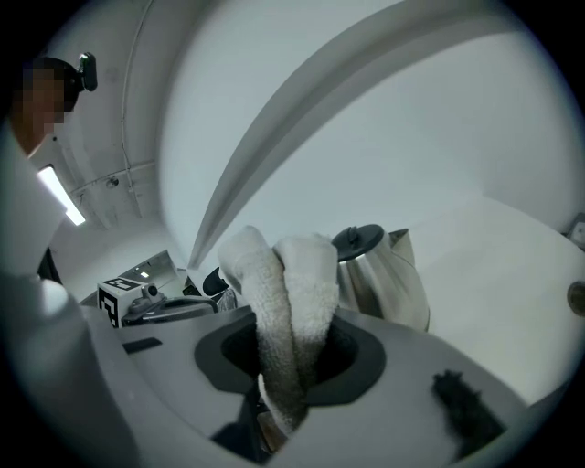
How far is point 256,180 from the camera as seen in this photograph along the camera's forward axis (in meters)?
0.773

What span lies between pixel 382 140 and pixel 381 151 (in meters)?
0.040

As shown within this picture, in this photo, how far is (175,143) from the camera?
0.900 m

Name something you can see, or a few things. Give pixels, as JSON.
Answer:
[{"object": "black lid", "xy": [359, 239]}]

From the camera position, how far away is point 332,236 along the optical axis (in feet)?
2.182

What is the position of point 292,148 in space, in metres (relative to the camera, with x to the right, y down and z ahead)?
(-0.001, -0.384, 0.579)

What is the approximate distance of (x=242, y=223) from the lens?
102.2 centimetres

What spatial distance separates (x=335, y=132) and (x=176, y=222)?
2.270 meters

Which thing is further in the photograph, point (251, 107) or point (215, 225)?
point (215, 225)

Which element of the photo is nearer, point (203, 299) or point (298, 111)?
point (203, 299)

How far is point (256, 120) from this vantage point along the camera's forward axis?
17.88 inches

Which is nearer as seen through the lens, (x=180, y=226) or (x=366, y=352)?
(x=366, y=352)

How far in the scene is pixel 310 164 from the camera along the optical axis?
57.0 cm

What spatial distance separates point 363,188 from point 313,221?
11.09 inches

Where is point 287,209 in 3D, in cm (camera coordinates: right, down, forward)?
(-2.6, -12.1, 74.4)

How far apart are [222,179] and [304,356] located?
873mm

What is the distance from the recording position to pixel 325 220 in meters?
0.649

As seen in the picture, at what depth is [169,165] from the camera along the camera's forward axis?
1129 mm
